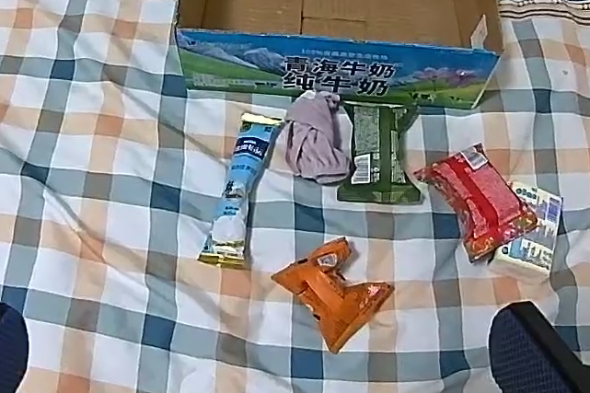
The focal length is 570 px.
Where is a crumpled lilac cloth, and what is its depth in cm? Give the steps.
Pixel: (314, 137)
Edges: (306, 93), (321, 183)
Size in pixels = √((321 - 306)² + (183 - 93)²) = 91 px
True size ≈ 9.8 cm
Depth = focal length · true size / size in pixels = 570 · 9.8 / 91 = 61.4 cm
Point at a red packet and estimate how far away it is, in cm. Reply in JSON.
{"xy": [478, 200], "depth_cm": 53.6}
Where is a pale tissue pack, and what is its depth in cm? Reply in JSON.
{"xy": [534, 241], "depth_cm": 52.1}
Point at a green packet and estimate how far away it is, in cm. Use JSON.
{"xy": [374, 154], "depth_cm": 55.4}
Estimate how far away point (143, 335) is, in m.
0.494
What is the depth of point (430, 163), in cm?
59.4
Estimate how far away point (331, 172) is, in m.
0.557
